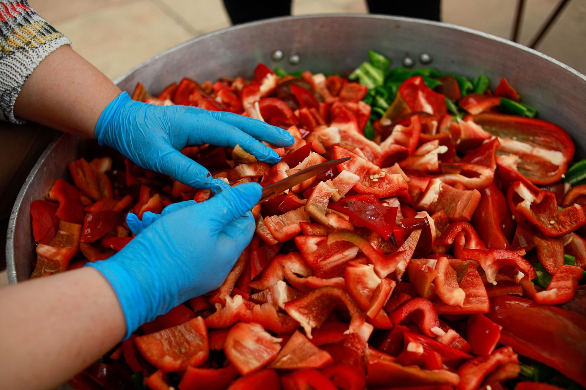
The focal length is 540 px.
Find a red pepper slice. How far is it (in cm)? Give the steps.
Pixel: (531, 138)
Endpoints: (481, 113), (566, 167)
Size in the image = sqrt((566 - 481)**2 + (167 - 113)**2) = 101 px
Actual size ~ 10.9 cm
Depth = focal length * actual size / size in the image = 540 * 10.9 / 101 = 58.3 cm
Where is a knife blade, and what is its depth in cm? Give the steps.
Pixel: (299, 178)
Endpoints: (260, 198), (348, 157)
Size in the image = sqrt((348 - 260)**2 + (198 - 157)**2) = 97 px
Actual size ~ 8.5 cm
Depth = focal length * actual size / size in the image = 540 * 8.5 / 97 = 47.3 cm
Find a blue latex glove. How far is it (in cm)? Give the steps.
Pixel: (179, 132)
Endpoints: (96, 129), (290, 144)
Size in the image = sqrt((290 - 96)**2 + (144 - 129)**2) = 195 px
Actual size ~ 19.2 cm
Depth = focal length * actual size / size in the image = 540 * 19.2 / 195 = 53.2 cm
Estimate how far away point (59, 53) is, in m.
0.556
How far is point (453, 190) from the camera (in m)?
0.524
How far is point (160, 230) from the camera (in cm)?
44.9
